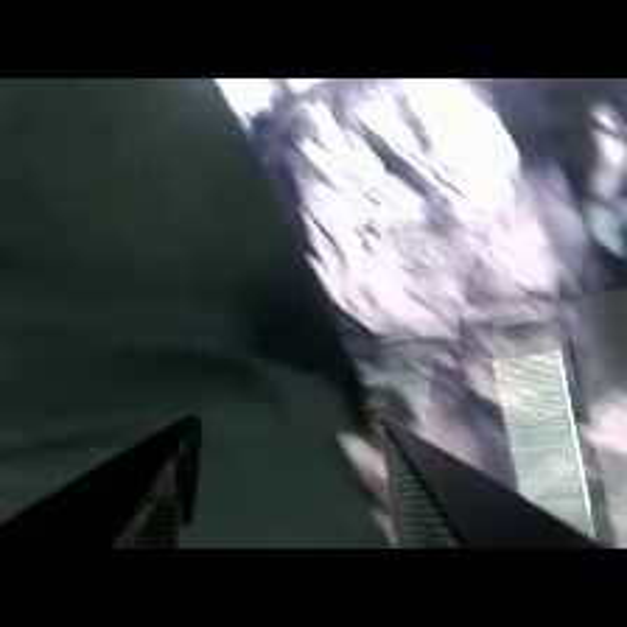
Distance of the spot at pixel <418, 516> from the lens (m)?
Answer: 0.133 m
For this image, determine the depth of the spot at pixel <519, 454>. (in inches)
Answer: 8.8 in
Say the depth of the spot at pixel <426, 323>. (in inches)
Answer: 7.6 in
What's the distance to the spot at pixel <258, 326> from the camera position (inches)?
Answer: 8.1 in
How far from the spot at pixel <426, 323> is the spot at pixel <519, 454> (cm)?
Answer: 6.7 cm
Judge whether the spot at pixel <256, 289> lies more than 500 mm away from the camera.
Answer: No
